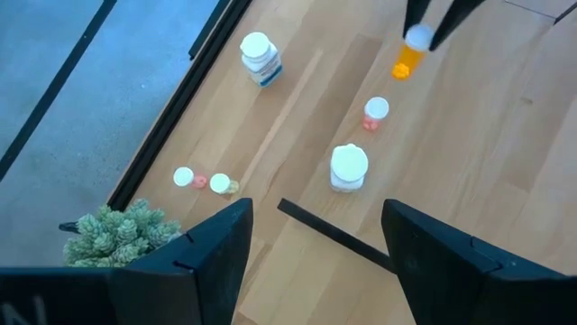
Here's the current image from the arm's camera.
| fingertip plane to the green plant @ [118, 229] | 194 millimeters |
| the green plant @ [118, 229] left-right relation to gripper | Left |
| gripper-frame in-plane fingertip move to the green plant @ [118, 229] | Left 212 millimeters, then down 130 millimeters |
